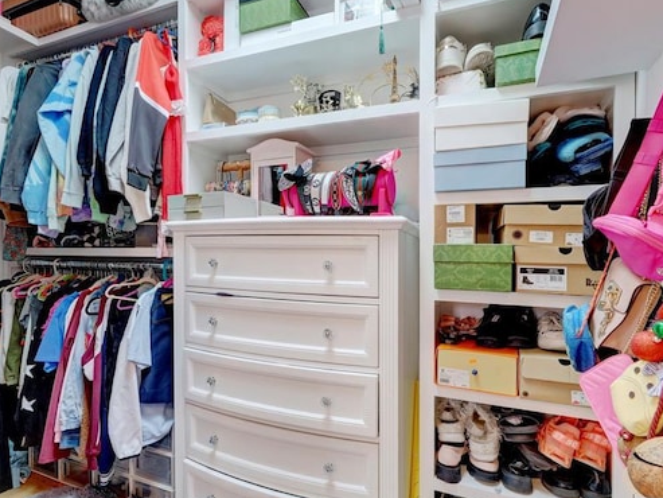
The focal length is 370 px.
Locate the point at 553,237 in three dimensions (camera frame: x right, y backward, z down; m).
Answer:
(0.65, -1.16, -0.03)

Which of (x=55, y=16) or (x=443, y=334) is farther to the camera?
(x=55, y=16)

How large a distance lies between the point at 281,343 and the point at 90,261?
1.38 meters

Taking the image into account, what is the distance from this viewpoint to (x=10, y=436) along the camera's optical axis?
165 cm

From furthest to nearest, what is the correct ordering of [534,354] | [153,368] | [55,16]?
1. [55,16]
2. [153,368]
3. [534,354]

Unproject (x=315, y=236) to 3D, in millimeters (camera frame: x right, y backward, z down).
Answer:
(-55, -1149, -39)

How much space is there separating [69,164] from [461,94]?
5.17ft

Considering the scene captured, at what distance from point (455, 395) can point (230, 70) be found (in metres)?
1.53

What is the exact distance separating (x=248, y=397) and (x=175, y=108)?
1222mm

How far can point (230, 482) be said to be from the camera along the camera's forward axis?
4.04 ft

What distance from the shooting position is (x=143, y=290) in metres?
1.59

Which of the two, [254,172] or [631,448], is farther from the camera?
[254,172]

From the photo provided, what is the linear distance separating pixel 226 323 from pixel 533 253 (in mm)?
997

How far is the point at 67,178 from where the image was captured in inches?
59.1

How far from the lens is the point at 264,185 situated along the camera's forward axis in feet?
5.09

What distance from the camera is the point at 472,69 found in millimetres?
1299

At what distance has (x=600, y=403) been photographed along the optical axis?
2.39 feet

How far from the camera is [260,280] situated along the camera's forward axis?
1212 mm

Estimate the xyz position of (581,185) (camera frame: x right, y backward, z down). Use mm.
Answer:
(727, -1163, -187)

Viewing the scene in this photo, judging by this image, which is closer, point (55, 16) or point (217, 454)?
point (217, 454)

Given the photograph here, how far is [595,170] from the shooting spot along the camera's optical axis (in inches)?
45.5

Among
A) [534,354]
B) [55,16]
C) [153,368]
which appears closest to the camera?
[534,354]

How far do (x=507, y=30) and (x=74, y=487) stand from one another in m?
2.64
